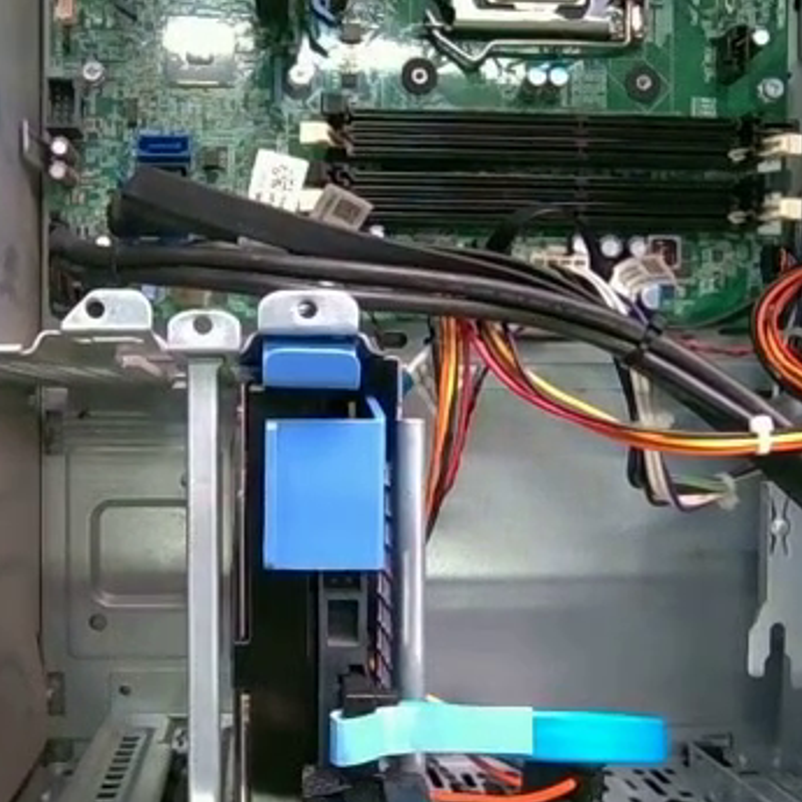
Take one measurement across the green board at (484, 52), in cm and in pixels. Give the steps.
Real size ≈ 24.4 cm
Endpoints: (47, 52), (786, 52)
Size in the image = 786 - 47 = 739 px
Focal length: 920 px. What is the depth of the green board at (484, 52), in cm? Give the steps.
Depth = focal length · real size / size in the image = 920 · 24.4 / 739 = 30.4 cm
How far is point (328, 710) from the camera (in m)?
0.160
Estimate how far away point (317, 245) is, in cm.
22.7
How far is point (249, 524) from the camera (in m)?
0.162
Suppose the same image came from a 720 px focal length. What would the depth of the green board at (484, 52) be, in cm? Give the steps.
Depth = focal length · real size / size in the image = 720 · 24.4 / 739 = 23.8 cm
